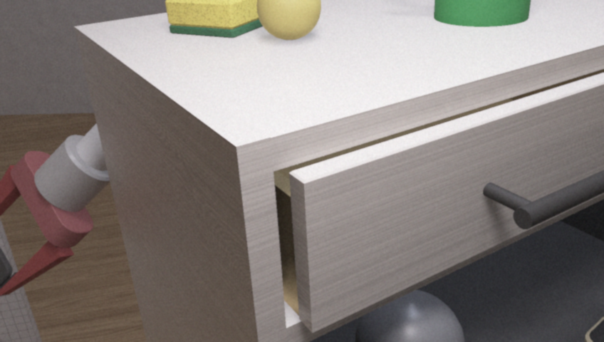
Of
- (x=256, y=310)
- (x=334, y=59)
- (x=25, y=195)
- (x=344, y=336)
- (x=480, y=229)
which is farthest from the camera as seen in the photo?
(x=25, y=195)

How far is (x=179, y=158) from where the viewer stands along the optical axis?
29.3cm

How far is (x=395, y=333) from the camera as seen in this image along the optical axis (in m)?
0.316

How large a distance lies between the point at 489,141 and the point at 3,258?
2.007 ft

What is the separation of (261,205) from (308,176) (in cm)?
2.4

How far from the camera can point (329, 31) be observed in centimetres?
39.3

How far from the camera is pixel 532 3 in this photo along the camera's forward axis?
0.446 metres

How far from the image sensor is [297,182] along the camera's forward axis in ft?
0.762

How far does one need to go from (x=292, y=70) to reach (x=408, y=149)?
9.1 cm

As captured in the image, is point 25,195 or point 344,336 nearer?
point 344,336

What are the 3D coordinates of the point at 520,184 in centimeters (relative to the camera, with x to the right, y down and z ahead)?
(12.2, 0.8, 31.0)

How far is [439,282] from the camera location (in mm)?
448

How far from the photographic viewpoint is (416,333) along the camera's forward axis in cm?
31.3

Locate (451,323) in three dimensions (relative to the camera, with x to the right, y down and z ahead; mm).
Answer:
(87, 89, 324)

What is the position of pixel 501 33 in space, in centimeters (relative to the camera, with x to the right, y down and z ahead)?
(13.0, -8.9, 36.2)

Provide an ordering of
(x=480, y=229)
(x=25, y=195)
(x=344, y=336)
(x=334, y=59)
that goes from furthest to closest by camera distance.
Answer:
1. (x=25, y=195)
2. (x=344, y=336)
3. (x=334, y=59)
4. (x=480, y=229)

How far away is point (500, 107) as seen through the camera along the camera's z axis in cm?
29.1

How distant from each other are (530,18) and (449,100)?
17.3 cm

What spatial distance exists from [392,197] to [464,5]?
188 mm

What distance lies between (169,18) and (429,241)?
0.252 metres

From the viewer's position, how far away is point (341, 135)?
245mm

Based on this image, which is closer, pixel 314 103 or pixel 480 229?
pixel 314 103

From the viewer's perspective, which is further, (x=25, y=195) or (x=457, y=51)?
(x=25, y=195)
